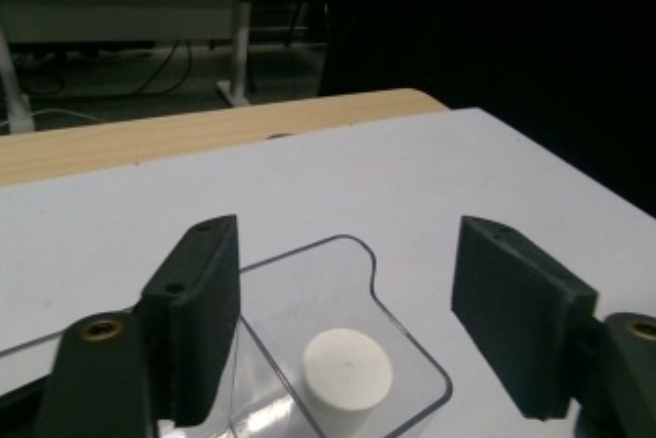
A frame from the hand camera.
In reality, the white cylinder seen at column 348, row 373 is 2.5cm wide.
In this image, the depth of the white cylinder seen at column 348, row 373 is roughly 13.4cm.
